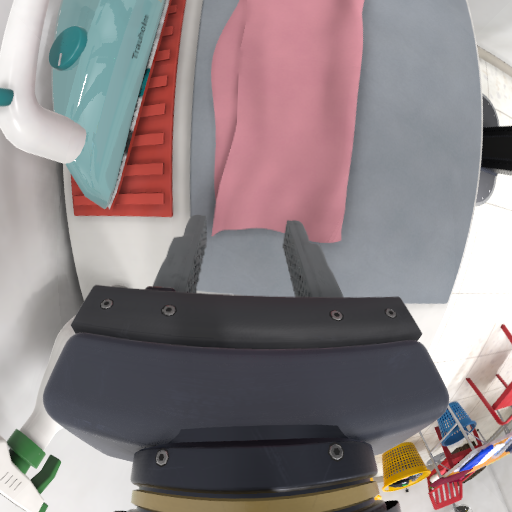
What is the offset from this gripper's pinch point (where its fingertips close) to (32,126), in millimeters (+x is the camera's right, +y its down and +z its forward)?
(-139, -68, -60)

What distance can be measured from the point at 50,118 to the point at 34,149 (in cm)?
2.4

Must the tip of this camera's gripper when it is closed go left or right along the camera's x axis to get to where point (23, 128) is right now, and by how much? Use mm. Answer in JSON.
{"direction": "left", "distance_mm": 142}

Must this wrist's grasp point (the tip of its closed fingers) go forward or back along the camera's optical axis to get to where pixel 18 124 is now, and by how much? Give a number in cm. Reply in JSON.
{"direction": "back", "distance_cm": 7.0}

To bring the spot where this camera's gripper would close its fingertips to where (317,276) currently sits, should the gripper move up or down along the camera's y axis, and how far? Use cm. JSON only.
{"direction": "down", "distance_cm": 2.5}

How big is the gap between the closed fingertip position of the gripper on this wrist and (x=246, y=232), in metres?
0.077

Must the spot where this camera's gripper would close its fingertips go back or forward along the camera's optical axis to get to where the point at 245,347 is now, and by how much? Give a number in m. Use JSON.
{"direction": "back", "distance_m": 0.099}

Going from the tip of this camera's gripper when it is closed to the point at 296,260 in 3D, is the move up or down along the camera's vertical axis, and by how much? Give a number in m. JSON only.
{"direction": "down", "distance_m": 0.019}

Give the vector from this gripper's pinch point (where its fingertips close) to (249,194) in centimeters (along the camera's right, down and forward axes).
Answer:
(0.1, -3.9, 5.8)

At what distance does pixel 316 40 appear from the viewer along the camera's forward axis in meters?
0.166

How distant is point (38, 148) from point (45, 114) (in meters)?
0.024

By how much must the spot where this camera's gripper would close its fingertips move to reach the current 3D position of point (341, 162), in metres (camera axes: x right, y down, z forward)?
(0.079, -0.063, 0.032)

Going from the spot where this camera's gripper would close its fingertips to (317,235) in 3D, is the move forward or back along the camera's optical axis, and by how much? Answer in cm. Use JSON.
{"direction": "forward", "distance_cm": 4.9}

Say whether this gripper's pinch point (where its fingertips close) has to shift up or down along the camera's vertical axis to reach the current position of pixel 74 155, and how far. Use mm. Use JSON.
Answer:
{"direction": "up", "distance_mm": 64}

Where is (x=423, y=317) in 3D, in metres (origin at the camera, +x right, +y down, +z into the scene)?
(0.213, 0.078, 0.266)

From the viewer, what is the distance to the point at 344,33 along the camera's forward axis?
15.3cm

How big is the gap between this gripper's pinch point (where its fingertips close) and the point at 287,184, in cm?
7.8

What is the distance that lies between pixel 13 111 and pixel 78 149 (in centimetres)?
7.0

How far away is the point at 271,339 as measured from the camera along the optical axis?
6.5 centimetres

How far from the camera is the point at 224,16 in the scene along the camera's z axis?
0.539 feet
